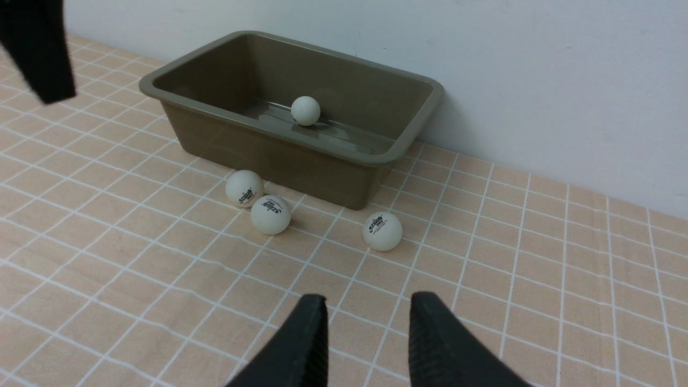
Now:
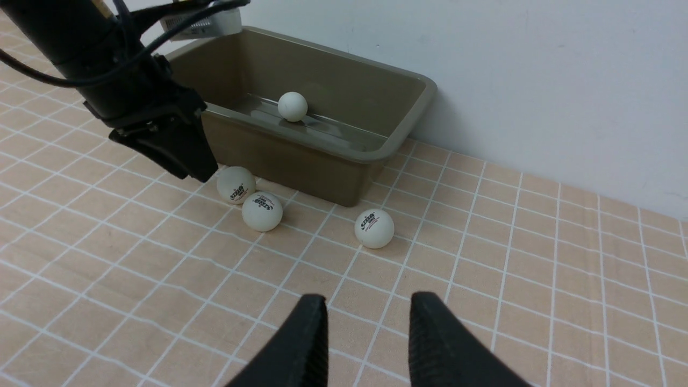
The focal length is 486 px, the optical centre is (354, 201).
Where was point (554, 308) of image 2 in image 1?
[564, 310]
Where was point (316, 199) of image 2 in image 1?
[324, 202]
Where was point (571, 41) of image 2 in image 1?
[579, 42]
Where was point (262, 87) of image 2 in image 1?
[270, 92]
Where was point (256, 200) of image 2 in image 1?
[264, 203]
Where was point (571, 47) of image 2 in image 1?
[579, 48]
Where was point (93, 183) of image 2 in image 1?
[103, 188]
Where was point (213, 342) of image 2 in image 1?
[222, 345]
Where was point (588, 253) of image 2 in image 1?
[598, 255]
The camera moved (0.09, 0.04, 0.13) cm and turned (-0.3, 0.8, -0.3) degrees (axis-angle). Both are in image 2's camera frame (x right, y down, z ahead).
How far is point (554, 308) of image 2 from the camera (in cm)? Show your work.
Same point in image 1: (564, 310)
Lens distortion: small
With the camera's turn undone = (564, 310) rotated by (0.3, -0.8, 0.3) degrees = (555, 308)
Shift in x = 555 - 554 = 1 px, too small to triangulate
Estimated depth ≈ 46.5 cm
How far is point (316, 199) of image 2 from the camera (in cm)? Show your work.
Same point in image 1: (324, 202)
Lens distortion: small
With the camera's turn undone = (324, 202) rotated by (0.3, -0.8, 0.3) degrees = (317, 199)
Shift in x = 317 - 316 = 1 px, too small to triangulate
Estimated depth ≈ 54.7 cm
